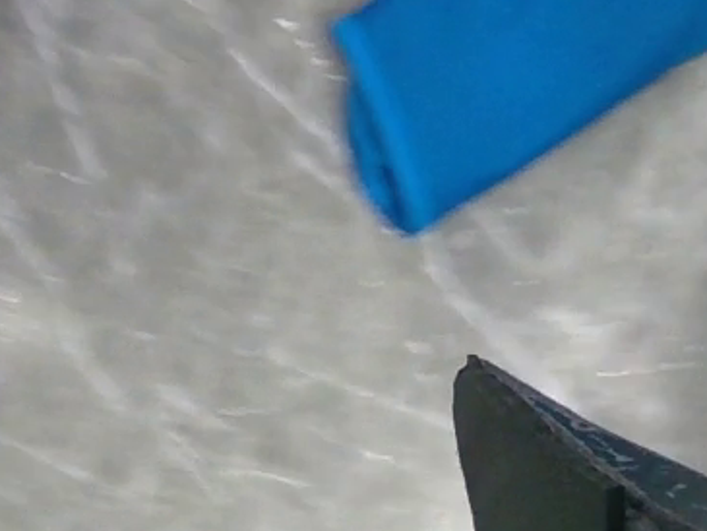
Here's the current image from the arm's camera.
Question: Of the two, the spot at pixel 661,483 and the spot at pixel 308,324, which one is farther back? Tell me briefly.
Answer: The spot at pixel 308,324 is further away.

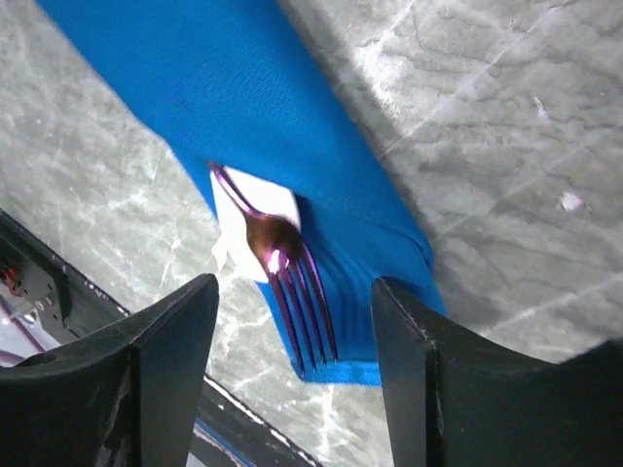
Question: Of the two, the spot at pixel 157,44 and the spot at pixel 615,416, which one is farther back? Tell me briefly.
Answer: The spot at pixel 157,44 is further away.

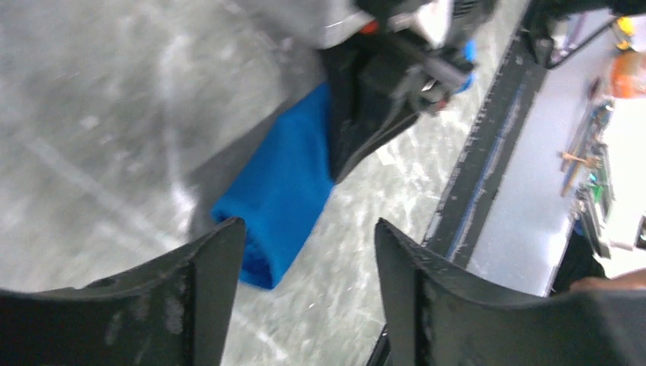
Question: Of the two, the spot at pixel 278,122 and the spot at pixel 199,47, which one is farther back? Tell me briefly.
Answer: The spot at pixel 278,122 is further away.

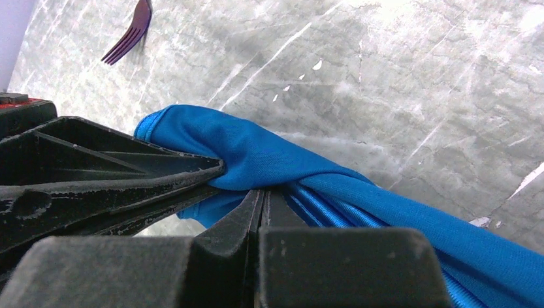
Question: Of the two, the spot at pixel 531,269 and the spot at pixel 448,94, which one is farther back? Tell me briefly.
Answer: The spot at pixel 448,94 is further away.

